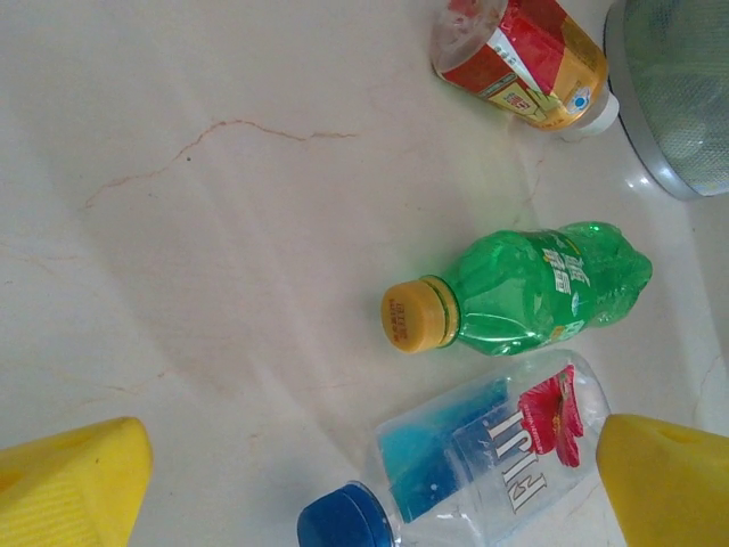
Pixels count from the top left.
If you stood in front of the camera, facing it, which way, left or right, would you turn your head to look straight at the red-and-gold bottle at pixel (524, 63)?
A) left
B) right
A) left
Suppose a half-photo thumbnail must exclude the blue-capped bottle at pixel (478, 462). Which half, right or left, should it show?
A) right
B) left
B) left
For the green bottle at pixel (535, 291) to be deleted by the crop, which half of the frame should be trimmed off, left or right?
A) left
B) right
B) right
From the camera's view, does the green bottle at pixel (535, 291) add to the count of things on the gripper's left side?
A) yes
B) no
B) no
